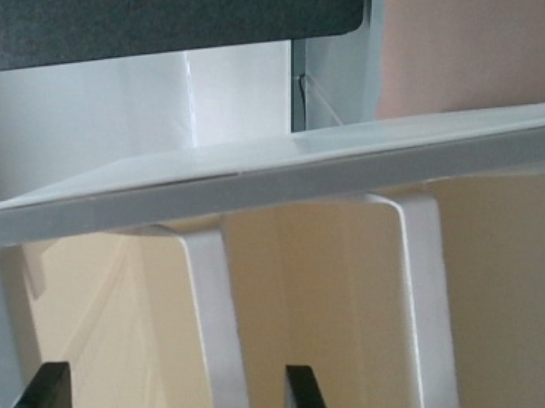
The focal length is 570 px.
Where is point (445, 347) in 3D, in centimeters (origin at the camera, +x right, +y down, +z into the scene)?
(5.5, 4.6, 18.9)

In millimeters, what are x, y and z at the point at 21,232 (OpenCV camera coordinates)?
(-70, 8, 153)

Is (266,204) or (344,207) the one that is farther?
(344,207)

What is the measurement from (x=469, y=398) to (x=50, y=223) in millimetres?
166

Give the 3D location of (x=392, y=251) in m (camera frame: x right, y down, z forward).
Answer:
(0.039, 0.016, 0.192)

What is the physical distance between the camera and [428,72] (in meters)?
0.53

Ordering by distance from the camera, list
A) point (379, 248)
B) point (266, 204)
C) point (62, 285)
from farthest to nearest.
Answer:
point (62, 285) → point (379, 248) → point (266, 204)

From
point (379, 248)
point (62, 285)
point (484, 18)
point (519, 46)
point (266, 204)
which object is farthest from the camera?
point (484, 18)

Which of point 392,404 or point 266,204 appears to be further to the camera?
point 392,404

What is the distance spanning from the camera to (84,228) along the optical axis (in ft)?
0.52

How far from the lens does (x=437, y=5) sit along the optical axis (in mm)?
500

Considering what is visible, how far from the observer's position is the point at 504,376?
23.1cm

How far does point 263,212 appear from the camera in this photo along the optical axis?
0.650 ft

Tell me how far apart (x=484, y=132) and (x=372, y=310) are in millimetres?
73

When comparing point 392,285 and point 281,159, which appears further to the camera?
point 392,285

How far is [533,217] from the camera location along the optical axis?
0.22 meters

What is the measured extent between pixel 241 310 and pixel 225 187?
0.136ft

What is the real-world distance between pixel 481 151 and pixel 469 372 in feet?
0.30

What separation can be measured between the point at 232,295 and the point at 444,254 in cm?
7.6

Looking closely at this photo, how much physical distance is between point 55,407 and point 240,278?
6.7cm

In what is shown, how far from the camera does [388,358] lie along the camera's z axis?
210 millimetres

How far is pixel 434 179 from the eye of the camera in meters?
0.17

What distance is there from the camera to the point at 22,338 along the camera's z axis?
16.3cm
